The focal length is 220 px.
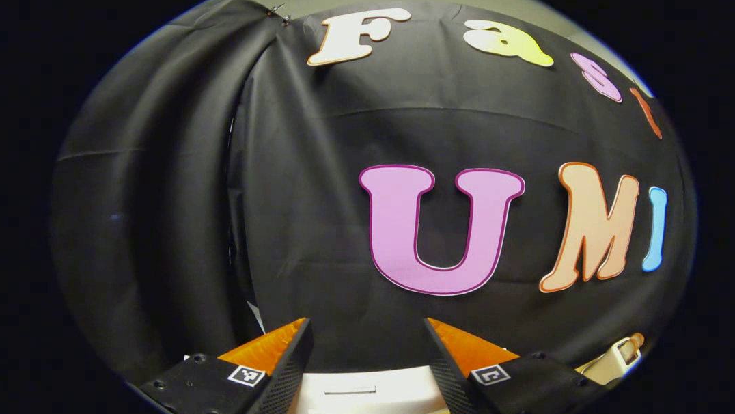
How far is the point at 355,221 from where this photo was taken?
1.383 feet

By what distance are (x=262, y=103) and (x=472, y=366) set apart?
59.0cm

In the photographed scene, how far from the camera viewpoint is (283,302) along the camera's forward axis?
421mm

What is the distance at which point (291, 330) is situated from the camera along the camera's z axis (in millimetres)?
110

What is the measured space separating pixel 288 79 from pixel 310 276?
54.9 centimetres

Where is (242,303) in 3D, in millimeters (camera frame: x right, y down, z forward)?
(-293, 248, 403)

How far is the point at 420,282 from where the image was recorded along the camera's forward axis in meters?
0.388

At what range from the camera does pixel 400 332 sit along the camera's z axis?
1.318ft

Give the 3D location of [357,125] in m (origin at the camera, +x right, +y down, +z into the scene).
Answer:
(-0.020, -0.189, 0.416)

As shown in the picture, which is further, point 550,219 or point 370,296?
point 370,296

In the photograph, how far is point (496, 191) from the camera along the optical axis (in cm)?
33.1

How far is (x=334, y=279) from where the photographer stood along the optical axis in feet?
1.377

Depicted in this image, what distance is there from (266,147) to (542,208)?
0.567 m

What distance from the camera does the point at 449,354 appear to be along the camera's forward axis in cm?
7.9

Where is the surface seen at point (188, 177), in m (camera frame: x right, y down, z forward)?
(-0.333, -0.072, 0.306)

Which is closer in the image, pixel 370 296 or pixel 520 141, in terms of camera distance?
pixel 520 141

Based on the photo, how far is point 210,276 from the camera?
1.078ft

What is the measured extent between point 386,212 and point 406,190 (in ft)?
0.188

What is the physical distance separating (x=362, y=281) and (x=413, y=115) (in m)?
0.384

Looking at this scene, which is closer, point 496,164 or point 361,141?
point 496,164

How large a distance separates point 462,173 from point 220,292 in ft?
1.748
